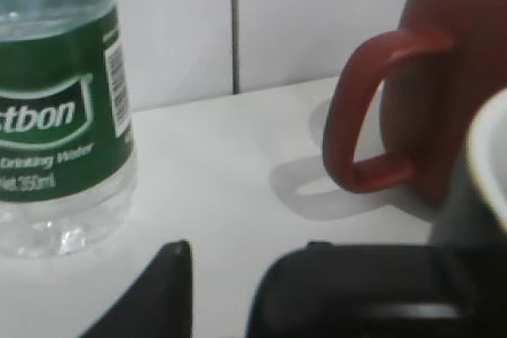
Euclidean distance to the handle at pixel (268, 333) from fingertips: 3.6 centimetres
